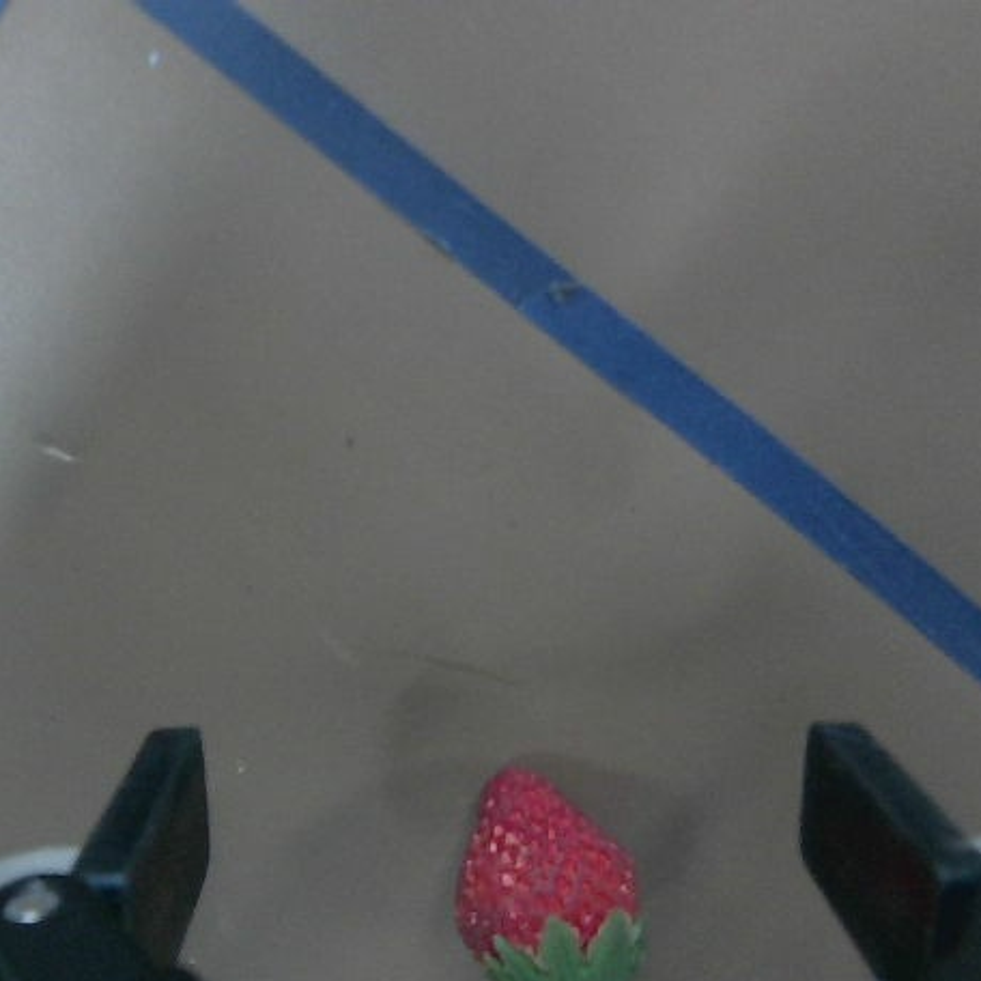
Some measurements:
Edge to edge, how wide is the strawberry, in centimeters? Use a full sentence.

To grasp the strawberry, the gripper must open about 3.5 cm.

